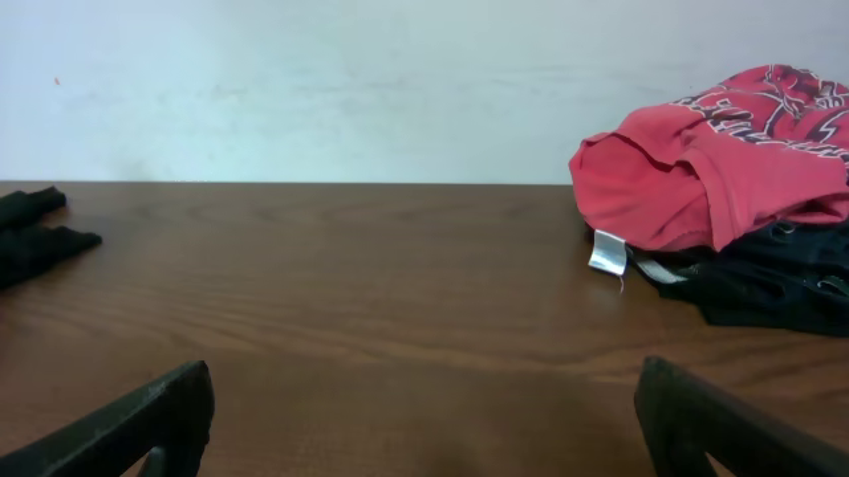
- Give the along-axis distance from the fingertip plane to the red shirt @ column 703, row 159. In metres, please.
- about 0.265m
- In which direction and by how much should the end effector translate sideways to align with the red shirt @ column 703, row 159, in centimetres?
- 22.4cm to the right
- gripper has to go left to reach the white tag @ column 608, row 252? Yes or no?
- no
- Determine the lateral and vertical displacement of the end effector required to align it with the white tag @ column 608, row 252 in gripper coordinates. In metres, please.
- 0.176m to the right, 0.112m down
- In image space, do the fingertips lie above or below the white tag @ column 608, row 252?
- below
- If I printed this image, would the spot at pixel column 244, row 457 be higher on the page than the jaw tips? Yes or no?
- no
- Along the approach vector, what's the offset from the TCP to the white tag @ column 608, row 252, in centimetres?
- about 29.4cm
